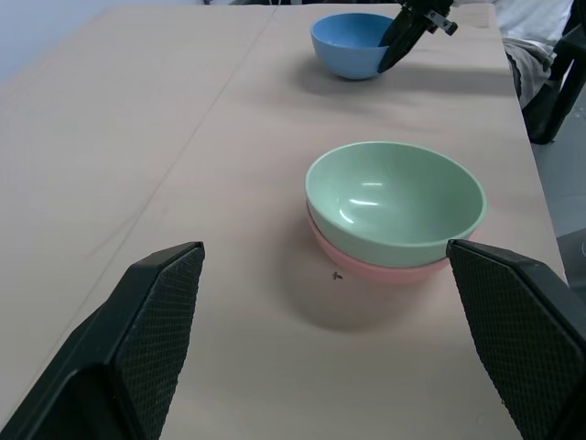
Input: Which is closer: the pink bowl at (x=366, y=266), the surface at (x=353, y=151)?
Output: The pink bowl at (x=366, y=266), it seems.
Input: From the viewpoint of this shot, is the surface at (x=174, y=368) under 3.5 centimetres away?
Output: no
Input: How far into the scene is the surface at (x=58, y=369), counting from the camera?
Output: It's 5.6 centimetres away.
